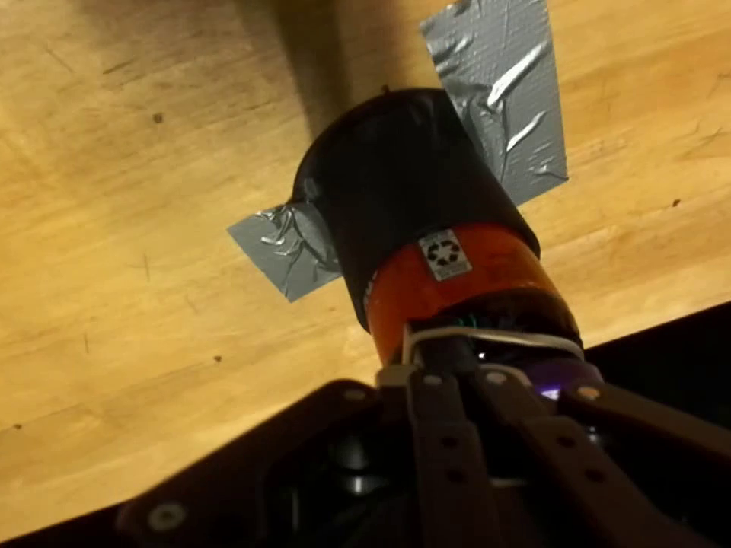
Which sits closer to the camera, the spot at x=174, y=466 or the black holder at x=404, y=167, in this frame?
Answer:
the black holder at x=404, y=167
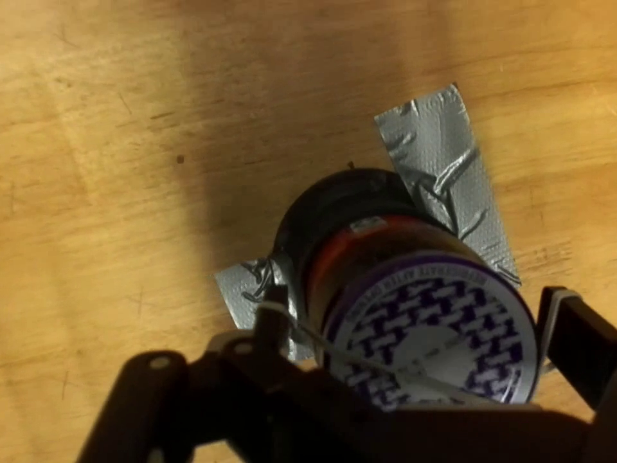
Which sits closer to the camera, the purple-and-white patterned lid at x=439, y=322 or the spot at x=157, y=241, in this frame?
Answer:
the purple-and-white patterned lid at x=439, y=322
